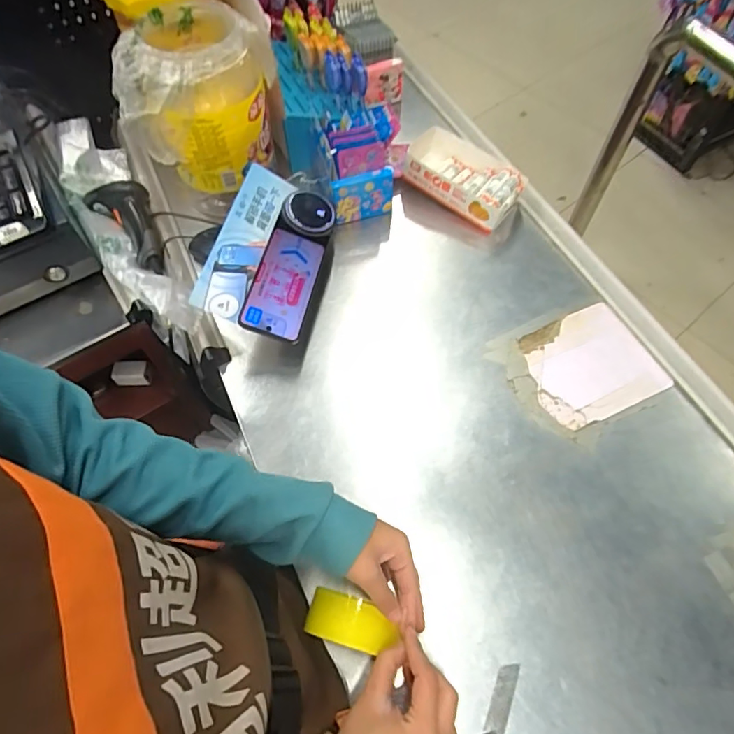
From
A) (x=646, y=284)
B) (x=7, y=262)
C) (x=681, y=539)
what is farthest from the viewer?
(x=646, y=284)

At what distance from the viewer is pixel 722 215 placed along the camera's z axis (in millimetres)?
1794

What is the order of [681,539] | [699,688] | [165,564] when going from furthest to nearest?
[681,539]
[699,688]
[165,564]

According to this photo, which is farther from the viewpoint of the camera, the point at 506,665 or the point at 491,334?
the point at 491,334

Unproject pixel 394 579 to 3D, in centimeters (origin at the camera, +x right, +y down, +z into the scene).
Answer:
(2.4, 18.1, 42.3)

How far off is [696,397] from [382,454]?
383 mm

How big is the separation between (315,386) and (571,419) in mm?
307

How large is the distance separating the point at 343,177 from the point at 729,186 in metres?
1.878

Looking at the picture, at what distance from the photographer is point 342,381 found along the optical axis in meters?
0.610

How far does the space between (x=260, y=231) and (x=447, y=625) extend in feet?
1.680

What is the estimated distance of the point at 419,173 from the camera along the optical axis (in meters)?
0.725

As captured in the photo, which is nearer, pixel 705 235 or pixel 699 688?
pixel 699 688

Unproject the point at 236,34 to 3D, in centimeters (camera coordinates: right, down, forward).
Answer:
(-15.5, -39.4, 58.7)

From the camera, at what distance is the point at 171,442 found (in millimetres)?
399

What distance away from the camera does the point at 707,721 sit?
44.5cm

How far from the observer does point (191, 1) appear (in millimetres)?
616

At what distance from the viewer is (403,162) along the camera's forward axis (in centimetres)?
75.9

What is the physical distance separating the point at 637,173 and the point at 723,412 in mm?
1682

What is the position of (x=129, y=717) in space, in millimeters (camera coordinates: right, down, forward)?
(-100, 148, 209)

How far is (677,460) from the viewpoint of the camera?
1.835ft

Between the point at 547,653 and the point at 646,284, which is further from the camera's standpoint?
the point at 646,284

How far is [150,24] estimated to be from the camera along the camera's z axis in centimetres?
63.1

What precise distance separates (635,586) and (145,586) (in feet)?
1.508
